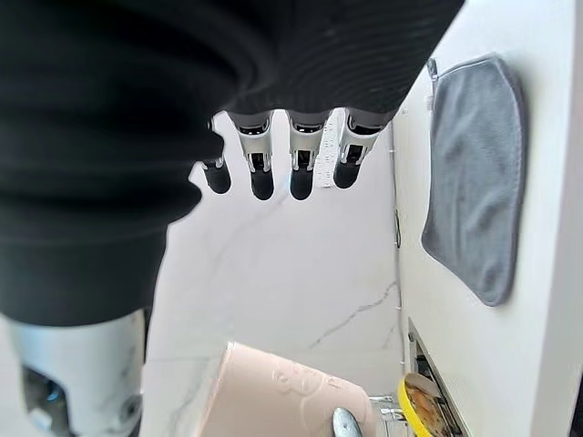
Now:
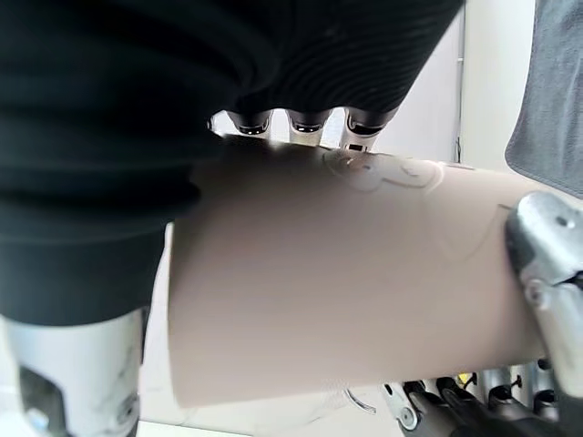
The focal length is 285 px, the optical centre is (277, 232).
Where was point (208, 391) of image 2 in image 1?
out of view
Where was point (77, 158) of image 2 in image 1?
on the gripper
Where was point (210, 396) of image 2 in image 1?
out of view
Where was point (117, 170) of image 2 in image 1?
on the gripper
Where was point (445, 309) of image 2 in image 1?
out of view
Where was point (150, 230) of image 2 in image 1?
on the gripper
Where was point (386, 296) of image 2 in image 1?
out of view
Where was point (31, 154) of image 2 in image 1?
on the gripper
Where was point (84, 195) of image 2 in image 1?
on the gripper
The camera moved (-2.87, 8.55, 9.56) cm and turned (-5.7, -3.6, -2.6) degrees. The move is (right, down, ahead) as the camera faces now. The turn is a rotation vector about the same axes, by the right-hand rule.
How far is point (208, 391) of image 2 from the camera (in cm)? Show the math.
Same point in image 1: out of view, so can't triangulate
Depth by eye ~ 8.2 cm
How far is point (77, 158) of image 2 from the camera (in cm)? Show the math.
Same point in image 1: it moves with the camera, so can't triangulate
Depth by eye ~ 4.3 cm
